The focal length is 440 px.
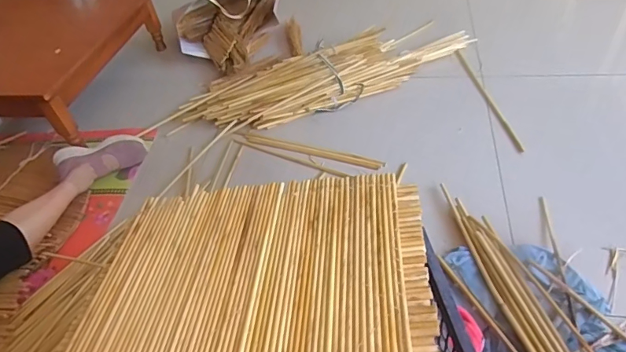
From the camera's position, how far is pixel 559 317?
80.7 centimetres

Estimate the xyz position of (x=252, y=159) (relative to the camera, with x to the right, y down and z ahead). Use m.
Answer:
(-0.170, -0.045, 1.247)

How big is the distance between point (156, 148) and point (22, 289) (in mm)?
521

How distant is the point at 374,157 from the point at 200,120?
0.557 meters

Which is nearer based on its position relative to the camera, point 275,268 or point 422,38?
point 275,268

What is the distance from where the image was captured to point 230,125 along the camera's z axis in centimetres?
135.7

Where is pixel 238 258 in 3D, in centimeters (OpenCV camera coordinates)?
(-10.7, 11.8, 63.5)

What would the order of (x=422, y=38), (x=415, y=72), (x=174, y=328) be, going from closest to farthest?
(x=174, y=328)
(x=415, y=72)
(x=422, y=38)

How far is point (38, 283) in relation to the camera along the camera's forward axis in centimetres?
104.5

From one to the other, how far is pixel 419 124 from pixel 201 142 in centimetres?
65.2

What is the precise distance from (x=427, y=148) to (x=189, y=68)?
1212 mm

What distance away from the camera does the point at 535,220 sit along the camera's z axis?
0.990m

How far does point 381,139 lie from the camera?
126.8 cm

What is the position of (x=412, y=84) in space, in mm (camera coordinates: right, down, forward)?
(317, -292, 1410)

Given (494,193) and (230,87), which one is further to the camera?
(230,87)

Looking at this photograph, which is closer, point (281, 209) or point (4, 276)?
point (281, 209)

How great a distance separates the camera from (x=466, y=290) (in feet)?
2.870

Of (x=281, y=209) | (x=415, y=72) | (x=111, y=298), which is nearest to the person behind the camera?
(x=111, y=298)

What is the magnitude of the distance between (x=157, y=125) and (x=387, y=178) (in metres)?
0.961

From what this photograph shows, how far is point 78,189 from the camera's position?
3.838ft

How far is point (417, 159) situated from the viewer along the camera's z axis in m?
1.209

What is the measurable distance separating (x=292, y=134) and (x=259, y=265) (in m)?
0.730

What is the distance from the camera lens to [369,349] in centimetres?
48.3
